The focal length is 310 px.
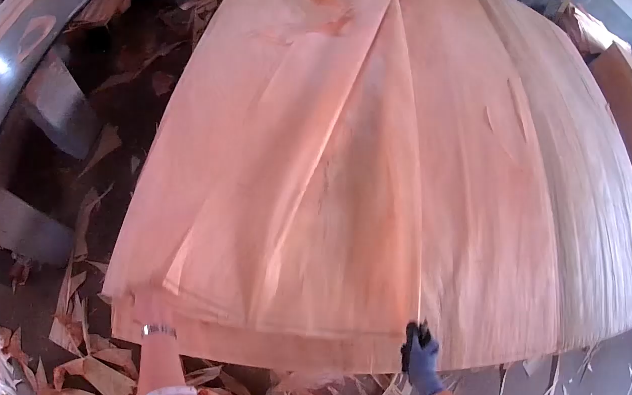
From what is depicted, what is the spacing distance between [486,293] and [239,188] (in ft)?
2.270

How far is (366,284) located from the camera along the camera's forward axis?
0.638 metres

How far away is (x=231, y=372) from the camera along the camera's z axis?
0.993m

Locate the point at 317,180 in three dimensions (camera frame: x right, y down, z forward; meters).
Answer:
(0.003, -0.040, 0.728)

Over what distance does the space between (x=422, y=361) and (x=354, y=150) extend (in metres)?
0.515

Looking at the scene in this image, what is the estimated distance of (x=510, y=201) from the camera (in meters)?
0.819

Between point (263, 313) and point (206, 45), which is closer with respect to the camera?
point (263, 313)

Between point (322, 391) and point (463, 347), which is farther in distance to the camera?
point (322, 391)

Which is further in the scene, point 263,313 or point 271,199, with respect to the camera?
point 271,199

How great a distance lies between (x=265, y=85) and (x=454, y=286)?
747 mm

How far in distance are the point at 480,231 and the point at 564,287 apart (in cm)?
59.4

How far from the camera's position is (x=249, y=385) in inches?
39.10

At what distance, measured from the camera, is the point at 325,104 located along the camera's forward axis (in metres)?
0.811

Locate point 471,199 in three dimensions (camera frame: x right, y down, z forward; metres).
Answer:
(0.437, 0.001, 0.789)

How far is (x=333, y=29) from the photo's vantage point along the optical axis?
3.130 ft

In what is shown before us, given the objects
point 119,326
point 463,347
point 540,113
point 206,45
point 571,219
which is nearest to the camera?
point 119,326

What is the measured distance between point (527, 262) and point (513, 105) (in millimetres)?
603

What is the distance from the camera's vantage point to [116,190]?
1.236m

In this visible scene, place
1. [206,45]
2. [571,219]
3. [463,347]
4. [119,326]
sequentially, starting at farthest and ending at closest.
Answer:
[571,219], [206,45], [463,347], [119,326]

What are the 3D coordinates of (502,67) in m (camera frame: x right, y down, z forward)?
(0.788, -0.561, 1.049)

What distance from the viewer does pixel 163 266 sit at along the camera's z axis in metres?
0.551

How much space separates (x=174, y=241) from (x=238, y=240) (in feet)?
0.457

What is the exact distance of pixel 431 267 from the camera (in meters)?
0.707
